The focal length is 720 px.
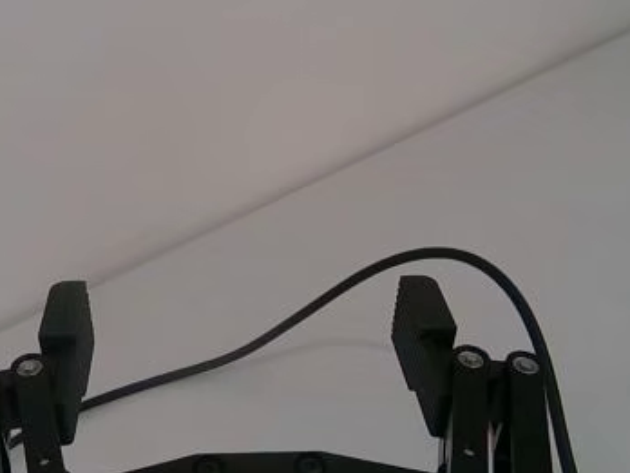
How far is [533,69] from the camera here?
0.659 meters

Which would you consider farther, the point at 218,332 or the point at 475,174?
the point at 475,174

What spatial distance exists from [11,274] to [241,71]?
0.202 m

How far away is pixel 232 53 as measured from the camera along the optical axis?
472 mm

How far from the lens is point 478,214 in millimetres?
505

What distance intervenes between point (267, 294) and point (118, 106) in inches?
6.04

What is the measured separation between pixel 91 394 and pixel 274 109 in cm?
23.2

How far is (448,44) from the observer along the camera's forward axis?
1.909 feet

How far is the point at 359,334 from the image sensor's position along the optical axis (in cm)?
41.4

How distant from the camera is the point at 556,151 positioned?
22.51 inches

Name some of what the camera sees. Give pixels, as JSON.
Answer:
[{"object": "cable", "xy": [357, 278]}]

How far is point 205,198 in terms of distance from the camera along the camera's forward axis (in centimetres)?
49.7

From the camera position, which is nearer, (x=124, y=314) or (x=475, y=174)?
(x=124, y=314)

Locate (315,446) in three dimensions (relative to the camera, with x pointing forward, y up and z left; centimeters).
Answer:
(34.3, -10.0, 0.0)

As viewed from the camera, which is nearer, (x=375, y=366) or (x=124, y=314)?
(x=375, y=366)

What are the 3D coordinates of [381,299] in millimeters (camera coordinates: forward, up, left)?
(441, -38, -39)

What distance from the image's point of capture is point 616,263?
0.440 metres

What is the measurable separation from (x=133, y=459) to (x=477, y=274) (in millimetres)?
229
